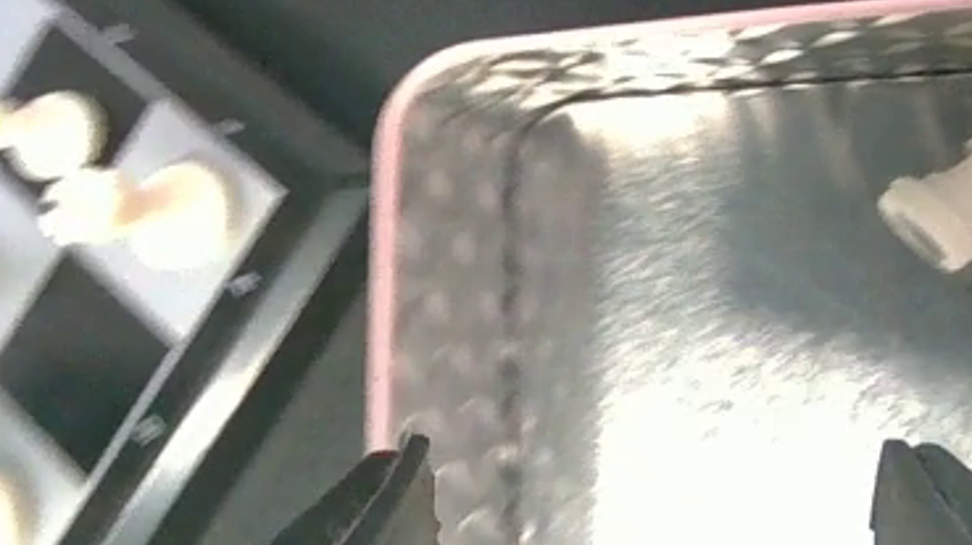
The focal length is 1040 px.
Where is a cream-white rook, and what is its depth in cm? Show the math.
Position in the image: (169, 214)
Opposite edges: (40, 215), (230, 215)
Apparent size = 230 - 40 = 190 px
True size ≈ 2.9 cm
Distance = focal length · true size / apparent size = 1040 · 2.9 / 190 = 15.9 cm
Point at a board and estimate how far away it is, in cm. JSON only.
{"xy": [98, 367], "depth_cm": 18.4}
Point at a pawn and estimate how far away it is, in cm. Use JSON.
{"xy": [936, 209], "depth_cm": 14.6}
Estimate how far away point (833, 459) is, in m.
0.160
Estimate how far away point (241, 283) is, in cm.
17.8
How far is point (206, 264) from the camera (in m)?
0.180
